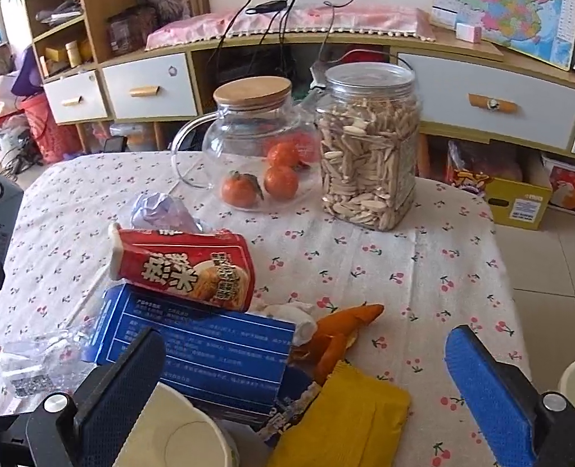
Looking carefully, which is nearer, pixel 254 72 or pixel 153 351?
pixel 153 351

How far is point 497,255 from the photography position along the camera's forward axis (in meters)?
0.308

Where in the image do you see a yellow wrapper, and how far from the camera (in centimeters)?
(330, 458), 16.7 centimeters

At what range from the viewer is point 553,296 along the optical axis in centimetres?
59.2

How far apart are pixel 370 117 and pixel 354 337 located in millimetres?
183

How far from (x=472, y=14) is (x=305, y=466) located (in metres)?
1.021

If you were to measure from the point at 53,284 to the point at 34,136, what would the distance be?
1477 millimetres

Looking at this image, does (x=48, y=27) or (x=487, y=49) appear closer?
(x=487, y=49)

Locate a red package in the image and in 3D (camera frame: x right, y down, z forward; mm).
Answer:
[190, 273], at (-51, 21, 175)

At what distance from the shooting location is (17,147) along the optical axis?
1442mm

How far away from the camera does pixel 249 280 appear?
0.665 feet

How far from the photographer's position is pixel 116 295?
19.6 cm

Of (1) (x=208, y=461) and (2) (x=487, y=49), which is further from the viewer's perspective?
(2) (x=487, y=49)

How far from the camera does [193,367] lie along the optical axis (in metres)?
0.175

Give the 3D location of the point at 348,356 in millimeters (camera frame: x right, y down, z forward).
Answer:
(45, 92, 246)

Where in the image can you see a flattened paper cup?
(179, 453)

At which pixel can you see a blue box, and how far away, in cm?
(201, 352), 18.0 cm

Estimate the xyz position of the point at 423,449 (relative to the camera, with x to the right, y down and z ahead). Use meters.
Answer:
(0.087, 0.142, 0.182)

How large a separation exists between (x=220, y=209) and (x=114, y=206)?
6.16 inches

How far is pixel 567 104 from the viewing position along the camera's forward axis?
1.893ft

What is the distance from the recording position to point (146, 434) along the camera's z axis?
0.625 feet
